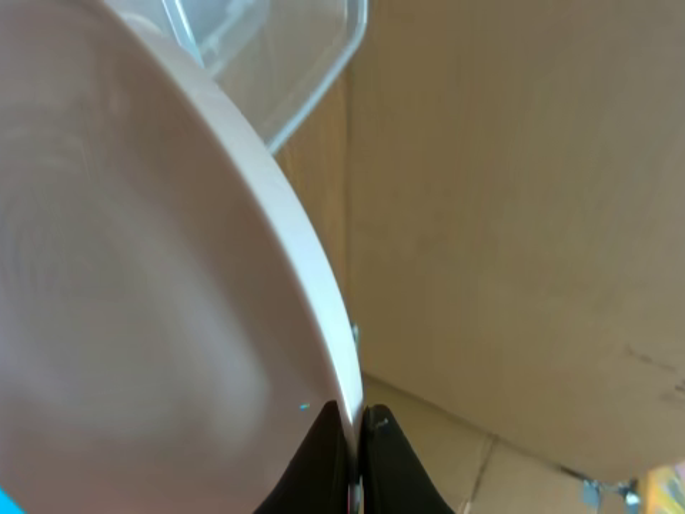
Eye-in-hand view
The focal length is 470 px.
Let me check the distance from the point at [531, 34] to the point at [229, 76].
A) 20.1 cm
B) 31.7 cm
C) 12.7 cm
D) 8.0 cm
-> B)
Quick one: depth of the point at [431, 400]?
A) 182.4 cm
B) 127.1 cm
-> B)
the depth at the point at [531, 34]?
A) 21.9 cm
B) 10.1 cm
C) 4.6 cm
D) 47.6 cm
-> D)
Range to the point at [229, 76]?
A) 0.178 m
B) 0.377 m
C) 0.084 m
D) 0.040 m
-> B)
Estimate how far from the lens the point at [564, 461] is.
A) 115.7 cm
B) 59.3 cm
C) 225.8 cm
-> A)
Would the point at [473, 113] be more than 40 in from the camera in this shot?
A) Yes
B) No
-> B)
